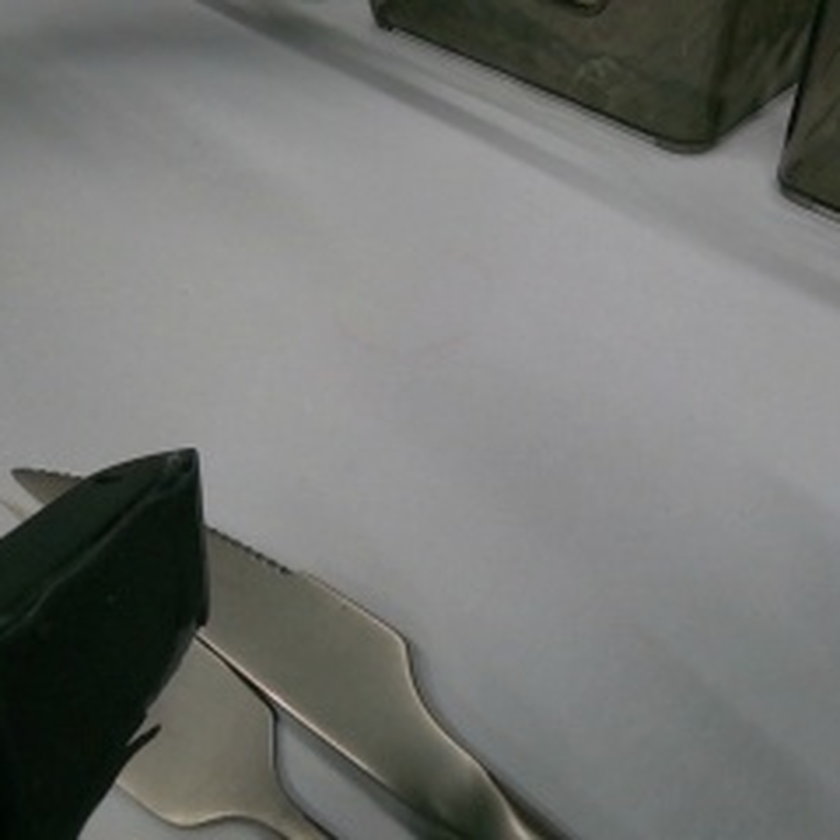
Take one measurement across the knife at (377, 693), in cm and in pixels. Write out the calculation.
Physical size ~ 1.8 cm
Edges: (334, 745), (408, 657)
Size in pixels = sqrt((408 - 334)**2 + (745 - 657)**2) = 115 px
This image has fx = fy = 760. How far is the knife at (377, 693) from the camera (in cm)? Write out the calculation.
Depth = focal length * physical size / size in pixels = 760 * 1.8 / 115 = 11.9 cm
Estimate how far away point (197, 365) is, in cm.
17.7
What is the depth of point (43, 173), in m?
0.235
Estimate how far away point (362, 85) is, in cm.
25.2
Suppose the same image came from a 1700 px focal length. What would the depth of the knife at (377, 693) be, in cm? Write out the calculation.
Depth = focal length * physical size / size in pixels = 1700 * 1.8 / 115 = 26.6 cm
